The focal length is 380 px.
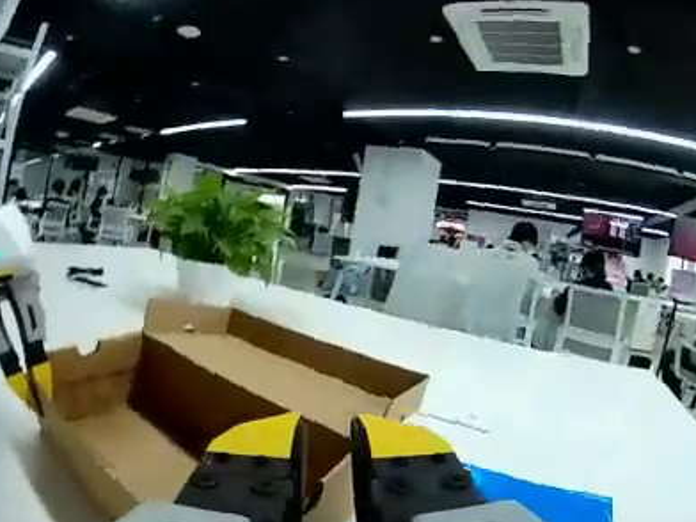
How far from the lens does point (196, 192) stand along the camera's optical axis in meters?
0.803

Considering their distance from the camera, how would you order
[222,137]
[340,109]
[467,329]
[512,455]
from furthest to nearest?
[222,137] → [340,109] → [467,329] → [512,455]

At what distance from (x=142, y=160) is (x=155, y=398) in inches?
219.26

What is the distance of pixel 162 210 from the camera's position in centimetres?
83.6

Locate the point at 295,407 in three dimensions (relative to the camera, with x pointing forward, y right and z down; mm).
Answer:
(319, -45, 133)

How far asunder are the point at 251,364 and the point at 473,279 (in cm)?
93.7

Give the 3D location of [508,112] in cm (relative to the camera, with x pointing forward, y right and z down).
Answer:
(349.3, 173.5, -154.3)

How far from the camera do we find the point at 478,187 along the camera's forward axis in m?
4.937

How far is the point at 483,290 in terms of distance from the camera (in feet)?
3.812

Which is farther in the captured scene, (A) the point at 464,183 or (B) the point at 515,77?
(A) the point at 464,183

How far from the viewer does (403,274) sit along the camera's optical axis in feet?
4.293

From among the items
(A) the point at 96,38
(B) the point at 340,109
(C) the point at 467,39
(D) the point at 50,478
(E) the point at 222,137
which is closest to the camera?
(D) the point at 50,478

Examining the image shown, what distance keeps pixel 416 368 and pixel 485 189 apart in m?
4.700

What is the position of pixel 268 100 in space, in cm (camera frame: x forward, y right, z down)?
(425.5, -95.2, -199.1)

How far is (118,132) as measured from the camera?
181.74 inches

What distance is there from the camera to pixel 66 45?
2.712m

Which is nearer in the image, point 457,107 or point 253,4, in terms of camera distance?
point 253,4

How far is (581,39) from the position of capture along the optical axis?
1806mm

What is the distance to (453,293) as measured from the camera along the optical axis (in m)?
1.205

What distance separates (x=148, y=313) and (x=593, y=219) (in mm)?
3576

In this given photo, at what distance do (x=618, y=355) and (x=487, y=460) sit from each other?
2.466 metres

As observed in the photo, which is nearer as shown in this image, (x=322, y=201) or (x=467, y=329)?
(x=467, y=329)

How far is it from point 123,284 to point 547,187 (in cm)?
518.7
